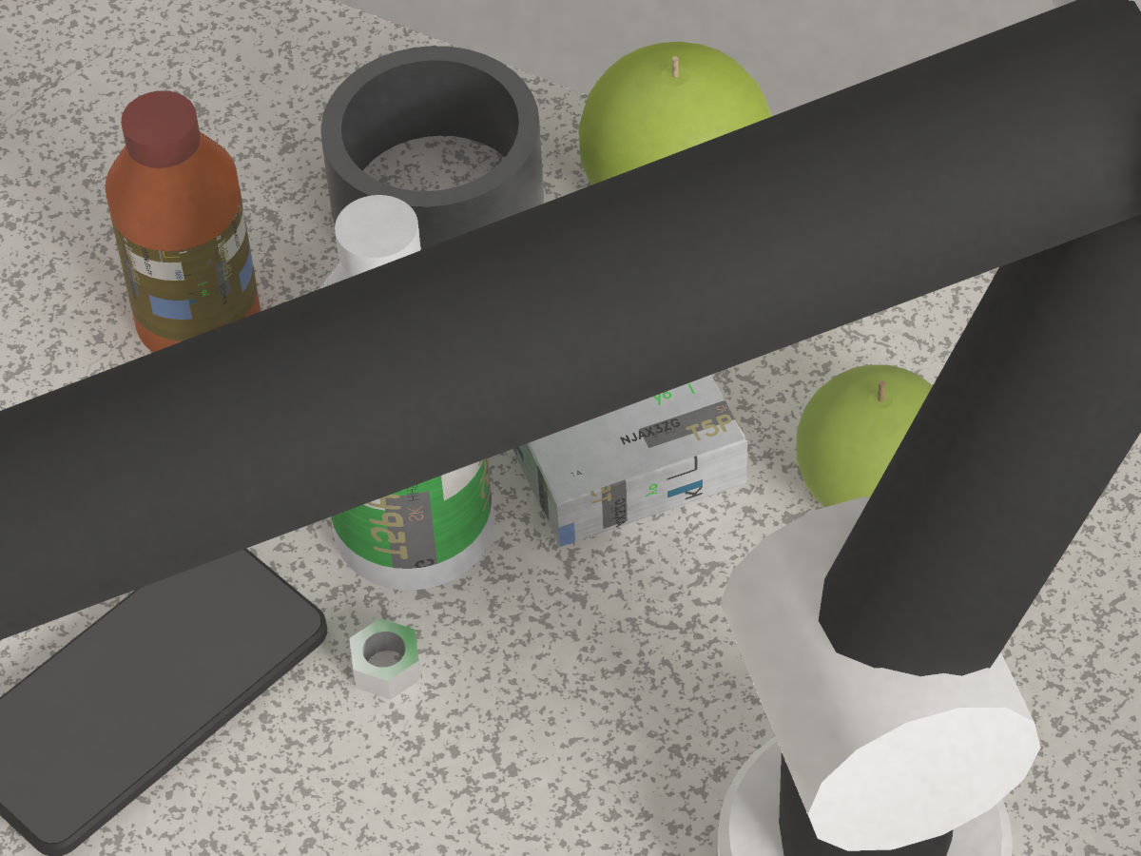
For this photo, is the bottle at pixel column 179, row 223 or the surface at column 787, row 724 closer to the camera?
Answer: surface at column 787, row 724
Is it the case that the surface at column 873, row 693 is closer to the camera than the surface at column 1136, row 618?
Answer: yes
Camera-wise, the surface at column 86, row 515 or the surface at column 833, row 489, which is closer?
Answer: surface at column 86, row 515
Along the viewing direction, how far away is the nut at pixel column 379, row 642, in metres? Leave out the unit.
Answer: 1.25
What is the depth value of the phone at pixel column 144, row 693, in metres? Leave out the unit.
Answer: 1.23
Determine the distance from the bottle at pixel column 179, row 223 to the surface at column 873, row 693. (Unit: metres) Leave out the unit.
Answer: 0.40
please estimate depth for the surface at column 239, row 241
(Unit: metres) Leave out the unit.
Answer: 1.31
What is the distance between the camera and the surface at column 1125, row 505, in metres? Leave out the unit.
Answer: 1.28
